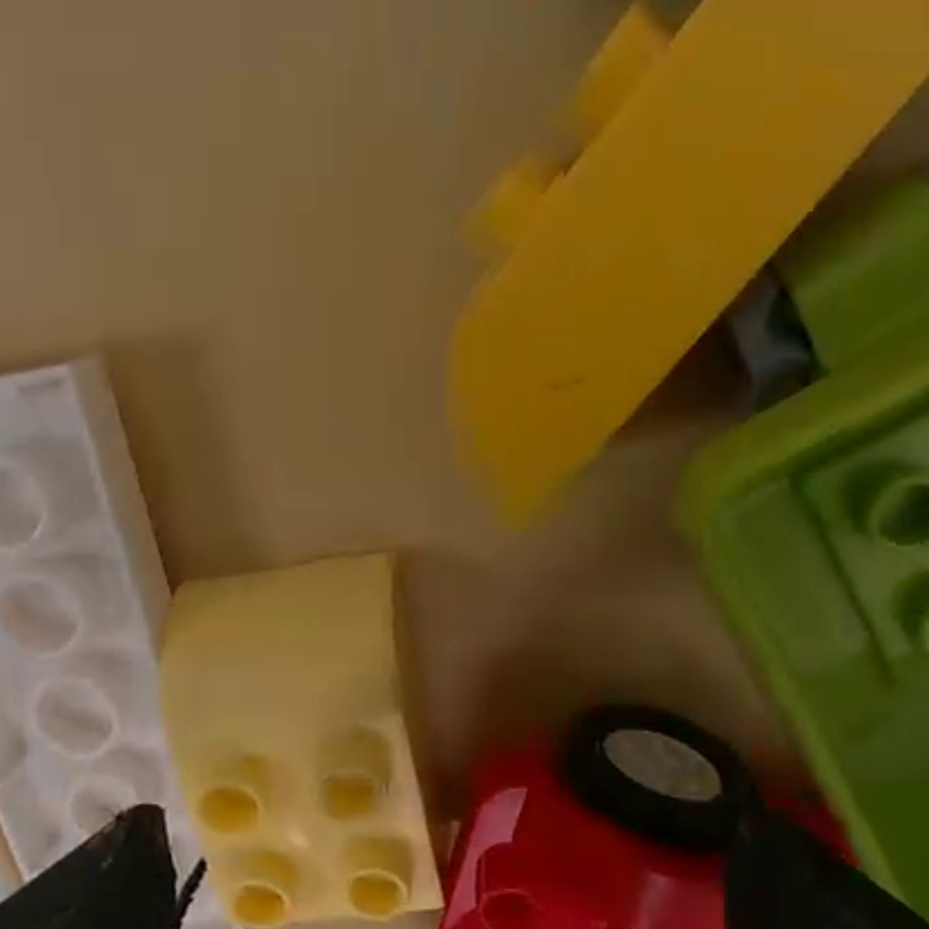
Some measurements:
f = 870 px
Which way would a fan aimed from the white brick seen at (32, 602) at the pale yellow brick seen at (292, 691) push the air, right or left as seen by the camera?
Right.
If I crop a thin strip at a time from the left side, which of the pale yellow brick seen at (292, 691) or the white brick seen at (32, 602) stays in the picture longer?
The pale yellow brick.
